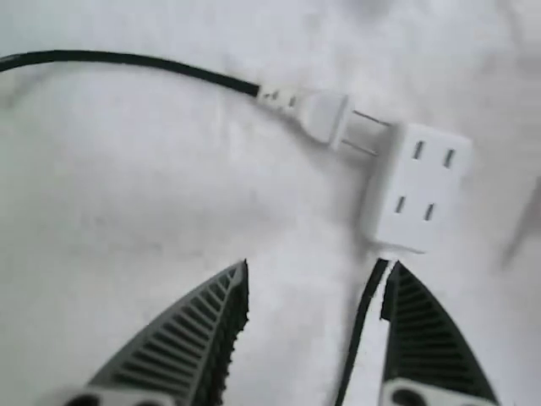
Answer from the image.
How much distance separates the camera from the nearby block seen at (418, 187)? [inches]
6.0
Camera-wise, the spot at pixel (29, 224) or the loose plug seen at (325, 114), which is closer?
loose plug seen at (325, 114)
Which of the spot at pixel (5, 314) or the spot at pixel (392, 361) is the shorter distance from the camera?
spot at pixel (392, 361)
I need to know which is nearer the camera, the spot at pixel (206, 334) or the spot at pixel (477, 54).
spot at pixel (206, 334)
